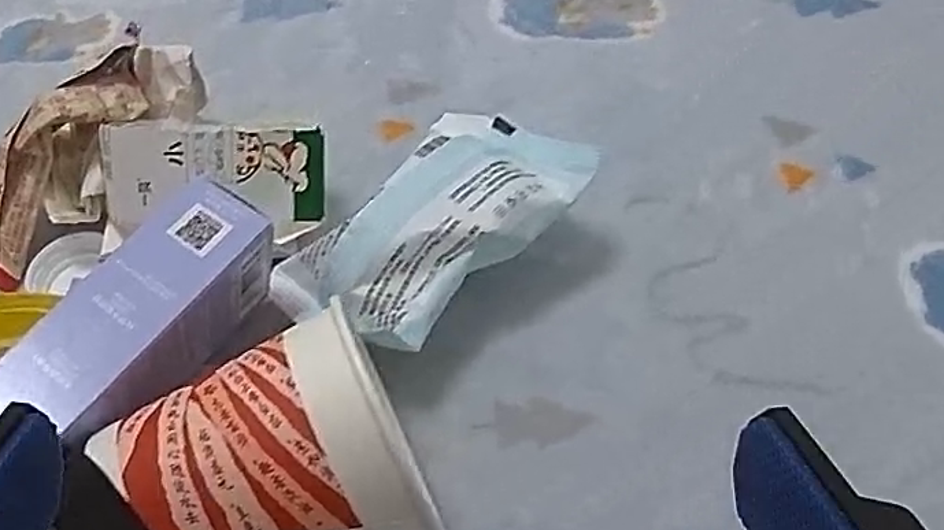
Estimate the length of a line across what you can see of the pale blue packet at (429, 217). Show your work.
True size ≈ 4.1 cm
Opposite edges: (391, 177), (476, 268)
Size in the image = √((476 − 391)² + (268 − 177)²) = 125 px
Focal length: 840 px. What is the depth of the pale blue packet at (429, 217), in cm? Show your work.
Distance = focal length × true size ÷ size in the image = 840 × 4.1 ÷ 125 = 27.6 cm
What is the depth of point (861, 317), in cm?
26.6
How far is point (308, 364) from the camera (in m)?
0.20
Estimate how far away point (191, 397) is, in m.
0.21
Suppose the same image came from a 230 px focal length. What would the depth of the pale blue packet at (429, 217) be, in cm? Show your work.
Distance = focal length × true size ÷ size in the image = 230 × 4.1 ÷ 125 = 7.5 cm
